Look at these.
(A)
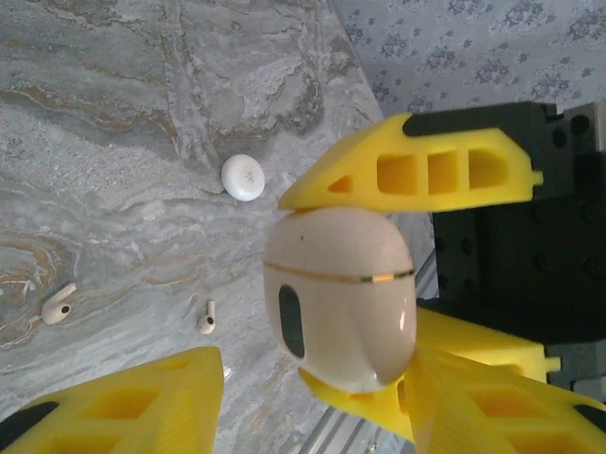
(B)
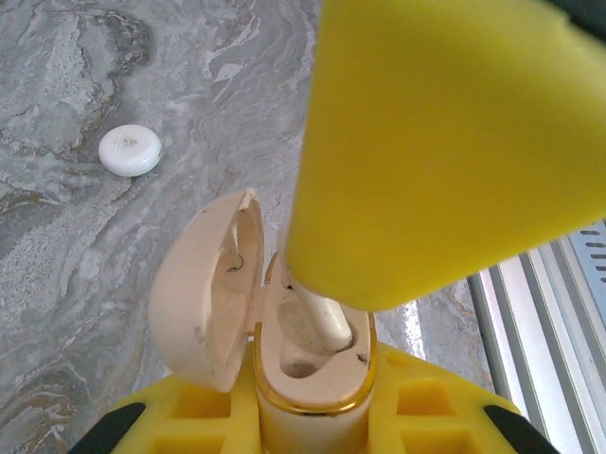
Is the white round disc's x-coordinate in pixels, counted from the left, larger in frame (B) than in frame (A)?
no

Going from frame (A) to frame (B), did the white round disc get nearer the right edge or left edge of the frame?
left edge

